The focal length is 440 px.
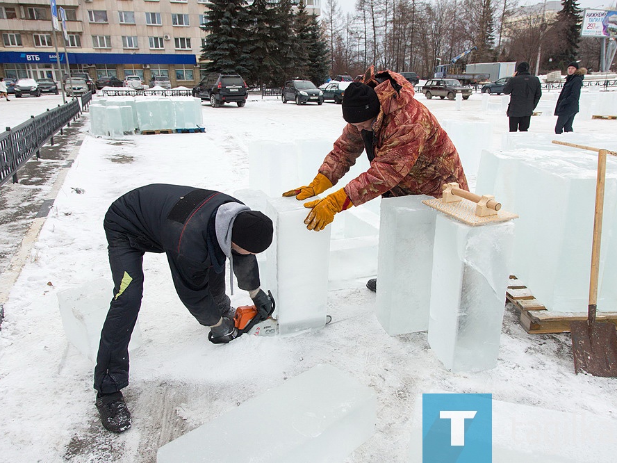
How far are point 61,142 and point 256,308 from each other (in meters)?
10.7

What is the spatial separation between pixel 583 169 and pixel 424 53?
56284 mm

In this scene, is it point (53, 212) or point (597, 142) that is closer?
point (597, 142)

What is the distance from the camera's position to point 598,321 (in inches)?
106

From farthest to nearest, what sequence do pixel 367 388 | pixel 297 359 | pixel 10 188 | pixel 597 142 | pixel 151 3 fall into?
pixel 151 3 → pixel 10 188 → pixel 597 142 → pixel 297 359 → pixel 367 388

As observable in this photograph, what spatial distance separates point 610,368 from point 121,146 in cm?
1038

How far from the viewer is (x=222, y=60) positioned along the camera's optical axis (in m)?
31.5

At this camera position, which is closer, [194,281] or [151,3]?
[194,281]

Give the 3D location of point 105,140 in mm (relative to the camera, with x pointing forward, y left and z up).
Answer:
(11254, 5186, 2336)

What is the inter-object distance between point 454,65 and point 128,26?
33.9 meters

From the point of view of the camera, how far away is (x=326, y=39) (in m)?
54.4

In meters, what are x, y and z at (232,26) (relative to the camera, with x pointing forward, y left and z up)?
(31.27, 5.42, 14.68)

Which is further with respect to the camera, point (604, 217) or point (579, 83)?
point (579, 83)

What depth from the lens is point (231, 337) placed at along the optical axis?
2.73m

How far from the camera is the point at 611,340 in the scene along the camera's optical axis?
2.51 meters

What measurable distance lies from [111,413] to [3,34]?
52.6 metres

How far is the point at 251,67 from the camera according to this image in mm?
32447

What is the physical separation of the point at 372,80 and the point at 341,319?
1589 millimetres

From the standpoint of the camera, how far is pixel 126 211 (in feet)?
7.40

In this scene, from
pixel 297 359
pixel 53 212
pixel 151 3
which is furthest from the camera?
pixel 151 3

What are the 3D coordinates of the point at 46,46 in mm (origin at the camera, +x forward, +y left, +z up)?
(43345, 25708, 18173)

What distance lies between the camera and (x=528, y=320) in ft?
9.25

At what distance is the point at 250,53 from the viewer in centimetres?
3232
